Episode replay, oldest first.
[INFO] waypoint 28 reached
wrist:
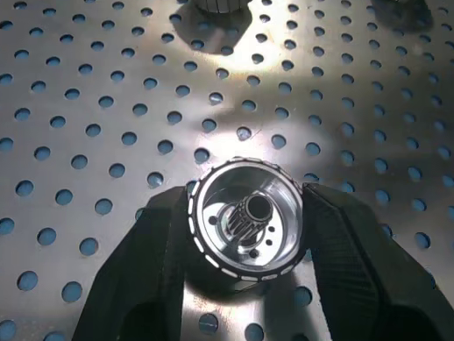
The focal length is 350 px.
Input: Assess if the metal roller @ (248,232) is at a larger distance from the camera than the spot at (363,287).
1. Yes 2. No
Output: 1
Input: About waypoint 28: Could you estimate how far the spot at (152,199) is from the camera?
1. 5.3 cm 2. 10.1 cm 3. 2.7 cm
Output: 2
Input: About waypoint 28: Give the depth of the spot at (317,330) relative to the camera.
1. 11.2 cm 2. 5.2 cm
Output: 1
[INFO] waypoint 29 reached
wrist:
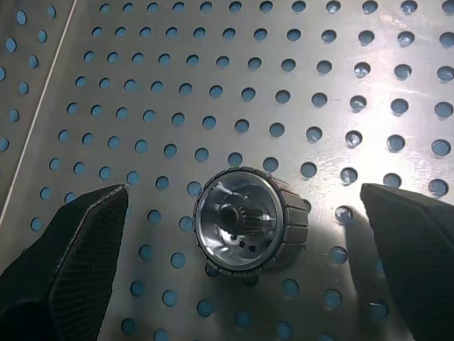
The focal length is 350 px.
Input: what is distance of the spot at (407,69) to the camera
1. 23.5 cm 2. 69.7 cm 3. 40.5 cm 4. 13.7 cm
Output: 4
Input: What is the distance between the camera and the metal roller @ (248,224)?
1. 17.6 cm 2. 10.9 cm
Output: 2
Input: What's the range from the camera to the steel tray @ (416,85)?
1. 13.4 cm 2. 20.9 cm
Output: 1
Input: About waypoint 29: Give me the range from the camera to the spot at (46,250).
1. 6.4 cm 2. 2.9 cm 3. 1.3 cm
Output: 1
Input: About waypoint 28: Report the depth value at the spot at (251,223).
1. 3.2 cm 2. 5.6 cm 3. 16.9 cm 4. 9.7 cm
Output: 4
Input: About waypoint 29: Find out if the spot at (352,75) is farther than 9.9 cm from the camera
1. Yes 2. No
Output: 1
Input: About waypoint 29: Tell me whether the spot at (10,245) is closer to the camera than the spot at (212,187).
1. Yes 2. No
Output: 2
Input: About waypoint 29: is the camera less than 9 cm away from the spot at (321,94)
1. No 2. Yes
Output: 1
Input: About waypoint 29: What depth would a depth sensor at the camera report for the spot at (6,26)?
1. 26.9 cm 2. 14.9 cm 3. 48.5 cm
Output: 2
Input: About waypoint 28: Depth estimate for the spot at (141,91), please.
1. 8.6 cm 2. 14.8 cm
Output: 2
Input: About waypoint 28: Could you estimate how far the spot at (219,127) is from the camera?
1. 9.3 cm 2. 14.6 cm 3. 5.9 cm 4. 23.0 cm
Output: 2
